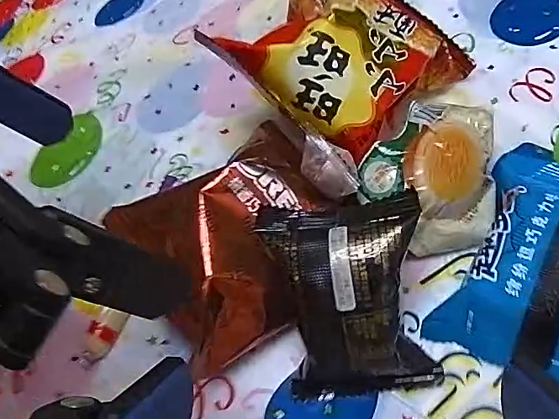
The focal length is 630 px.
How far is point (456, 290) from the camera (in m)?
0.228
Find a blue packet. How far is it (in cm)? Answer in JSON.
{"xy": [547, 264], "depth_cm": 21.0}
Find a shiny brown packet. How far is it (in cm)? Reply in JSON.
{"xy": [229, 264], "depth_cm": 22.1}
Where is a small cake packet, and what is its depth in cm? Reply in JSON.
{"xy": [446, 161], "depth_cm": 24.5}
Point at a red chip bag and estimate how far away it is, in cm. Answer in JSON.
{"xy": [345, 61], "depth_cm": 25.2}
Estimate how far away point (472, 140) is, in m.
0.250
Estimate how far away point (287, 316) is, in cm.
23.4
